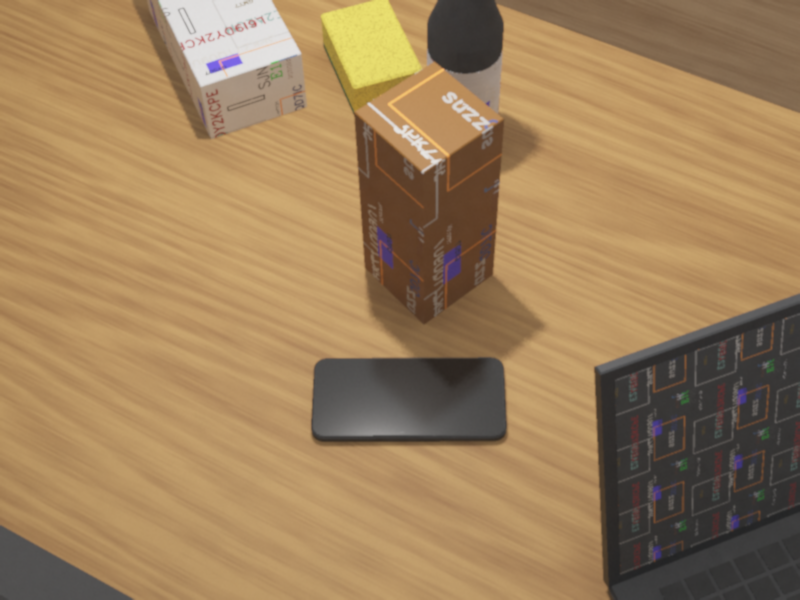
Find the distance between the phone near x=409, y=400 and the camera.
about 97.1 cm

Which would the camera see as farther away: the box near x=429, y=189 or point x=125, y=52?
point x=125, y=52

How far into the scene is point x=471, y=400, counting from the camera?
about 97.0 cm

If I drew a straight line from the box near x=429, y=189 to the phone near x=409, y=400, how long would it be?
about 17.4 cm

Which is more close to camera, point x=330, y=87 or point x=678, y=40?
point x=330, y=87

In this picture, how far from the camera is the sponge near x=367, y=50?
about 113.2 cm

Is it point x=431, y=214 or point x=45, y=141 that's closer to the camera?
point x=431, y=214

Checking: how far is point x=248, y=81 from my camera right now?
about 109.6 cm

